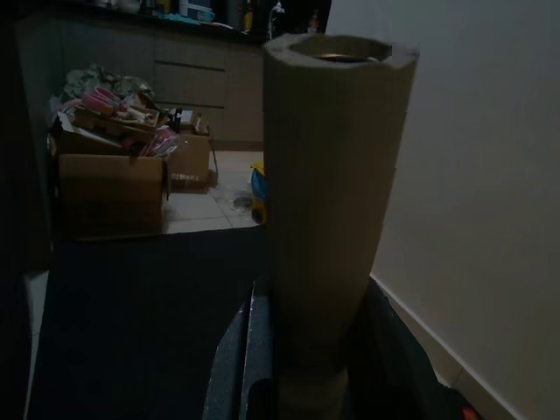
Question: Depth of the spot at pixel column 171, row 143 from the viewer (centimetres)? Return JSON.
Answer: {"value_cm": 142.8}

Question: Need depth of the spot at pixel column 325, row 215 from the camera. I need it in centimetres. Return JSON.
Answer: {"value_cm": 6.3}

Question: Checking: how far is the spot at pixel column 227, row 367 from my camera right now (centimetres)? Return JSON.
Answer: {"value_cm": 6.8}

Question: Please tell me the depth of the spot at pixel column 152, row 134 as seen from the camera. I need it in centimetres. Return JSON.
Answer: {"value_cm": 139.3}

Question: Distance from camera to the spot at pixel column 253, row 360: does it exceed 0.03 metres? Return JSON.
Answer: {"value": true}

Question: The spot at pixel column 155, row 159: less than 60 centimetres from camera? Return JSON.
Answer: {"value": false}

